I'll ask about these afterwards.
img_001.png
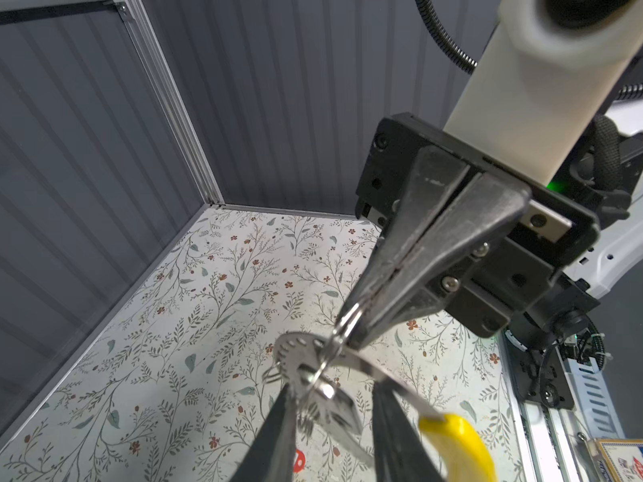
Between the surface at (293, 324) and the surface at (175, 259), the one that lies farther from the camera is the surface at (175, 259).
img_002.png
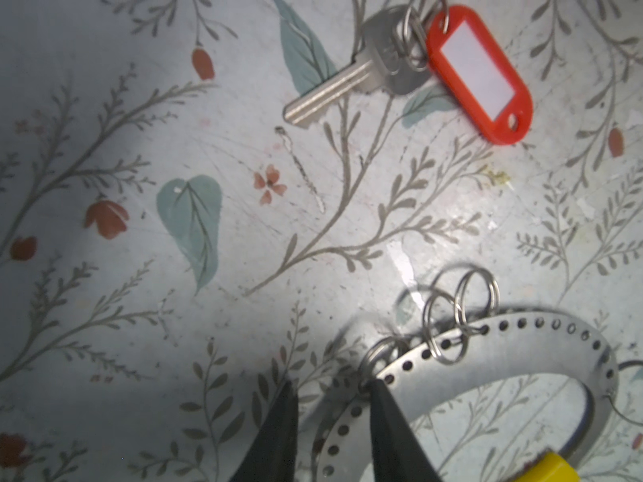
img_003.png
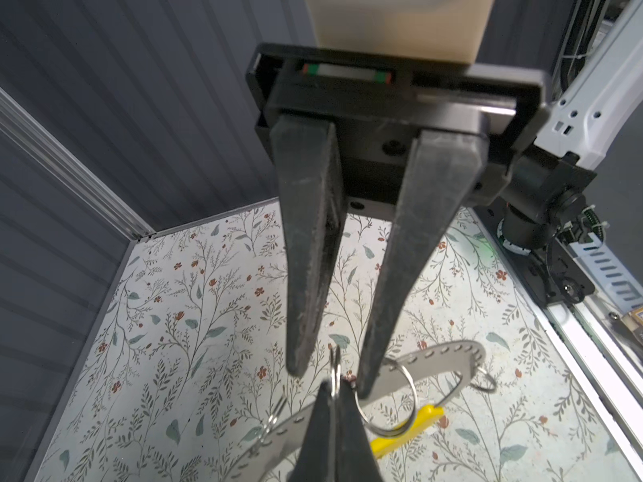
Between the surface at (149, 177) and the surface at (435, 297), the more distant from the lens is the surface at (149, 177).
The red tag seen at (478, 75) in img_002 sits 3.5 inches from the camera.
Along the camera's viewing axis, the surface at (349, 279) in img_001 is 21.8 inches out.
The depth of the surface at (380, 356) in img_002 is 4.0 inches.
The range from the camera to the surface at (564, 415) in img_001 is 13.8 inches.
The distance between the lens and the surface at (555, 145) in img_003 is 10.8 inches.
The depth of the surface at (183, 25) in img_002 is 3.2 inches.
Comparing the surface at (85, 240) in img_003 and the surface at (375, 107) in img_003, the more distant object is the surface at (85, 240) in img_003.
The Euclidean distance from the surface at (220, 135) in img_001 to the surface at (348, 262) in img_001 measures 17.8 inches.
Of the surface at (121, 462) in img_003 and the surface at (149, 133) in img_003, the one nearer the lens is the surface at (121, 462) in img_003.
